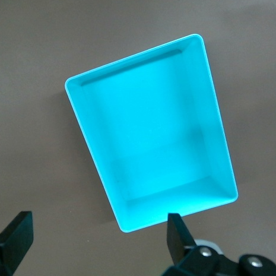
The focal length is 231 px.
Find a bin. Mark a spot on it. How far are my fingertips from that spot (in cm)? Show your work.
Where the fingertips would meet: at (102, 218), depth ≈ 16.4 cm
Bin: at (154, 139), depth ≈ 51.4 cm
Forward = object depth - fingertip depth = 51.4 - 16.4 = 35.0 cm
Right of the fingertips ≈ 9.4 cm
Down from the fingertips ≈ -4.9 cm
Total distance = √(forward² + right² + down²) = √(35.0² + 9.4² + (-4.9)²) = 36.6 cm
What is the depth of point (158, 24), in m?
0.461
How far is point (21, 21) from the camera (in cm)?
46.1
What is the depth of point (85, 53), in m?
0.475
